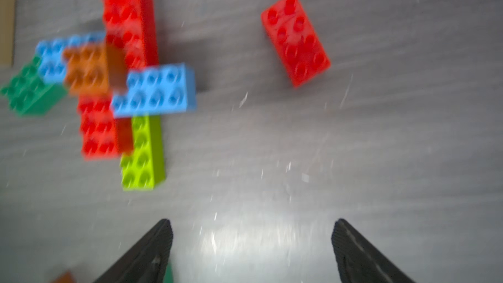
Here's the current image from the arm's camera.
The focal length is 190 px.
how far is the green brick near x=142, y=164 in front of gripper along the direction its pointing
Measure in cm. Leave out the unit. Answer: 7.1
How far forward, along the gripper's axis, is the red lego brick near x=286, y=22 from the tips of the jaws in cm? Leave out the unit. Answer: 10.1
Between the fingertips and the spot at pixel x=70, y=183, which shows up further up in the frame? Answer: the spot at pixel x=70, y=183
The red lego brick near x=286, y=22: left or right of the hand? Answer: right
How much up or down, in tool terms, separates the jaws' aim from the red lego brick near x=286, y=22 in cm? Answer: up 8.7
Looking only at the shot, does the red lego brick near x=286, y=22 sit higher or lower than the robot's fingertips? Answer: higher
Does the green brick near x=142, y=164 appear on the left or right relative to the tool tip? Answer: left
